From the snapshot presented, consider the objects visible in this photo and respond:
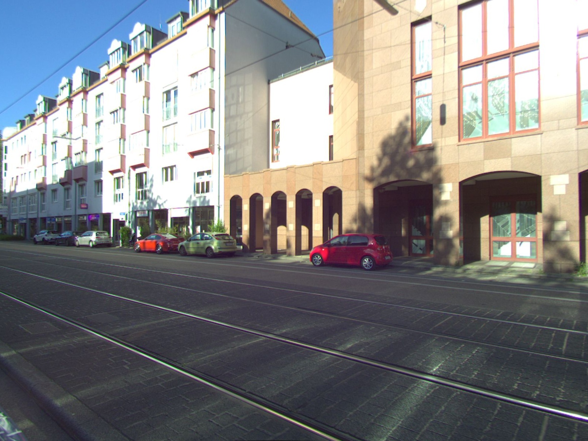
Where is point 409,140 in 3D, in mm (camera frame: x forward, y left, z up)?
(16214, -4998, 3399)

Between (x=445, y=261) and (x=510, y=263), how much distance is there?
2254mm

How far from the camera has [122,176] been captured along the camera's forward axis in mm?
32268

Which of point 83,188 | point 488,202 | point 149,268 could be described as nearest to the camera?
point 149,268

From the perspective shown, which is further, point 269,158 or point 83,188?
point 83,188

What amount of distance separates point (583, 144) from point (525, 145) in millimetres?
1602

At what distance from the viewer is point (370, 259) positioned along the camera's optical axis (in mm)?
14731

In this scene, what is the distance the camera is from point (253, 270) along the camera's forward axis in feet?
39.2

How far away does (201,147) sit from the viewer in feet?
81.6

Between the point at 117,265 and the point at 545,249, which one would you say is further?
the point at 545,249

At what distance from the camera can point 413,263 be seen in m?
15.5

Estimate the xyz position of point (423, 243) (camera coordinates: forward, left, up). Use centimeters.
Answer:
(1912, -658, -112)

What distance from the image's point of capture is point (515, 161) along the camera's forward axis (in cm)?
1379

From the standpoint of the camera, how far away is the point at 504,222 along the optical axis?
55.7ft

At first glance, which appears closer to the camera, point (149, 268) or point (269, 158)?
point (149, 268)

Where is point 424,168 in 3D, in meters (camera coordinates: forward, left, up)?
(15.83, -5.50, 2.16)

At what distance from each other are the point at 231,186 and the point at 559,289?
17.9 metres

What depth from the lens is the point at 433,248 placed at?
18.8 metres

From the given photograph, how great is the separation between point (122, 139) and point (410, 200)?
86.1 ft

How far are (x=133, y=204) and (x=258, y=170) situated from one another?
1538 centimetres

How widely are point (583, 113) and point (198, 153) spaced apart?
2093cm

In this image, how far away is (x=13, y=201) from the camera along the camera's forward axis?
54.8 m

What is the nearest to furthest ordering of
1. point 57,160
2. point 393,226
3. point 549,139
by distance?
point 549,139, point 393,226, point 57,160
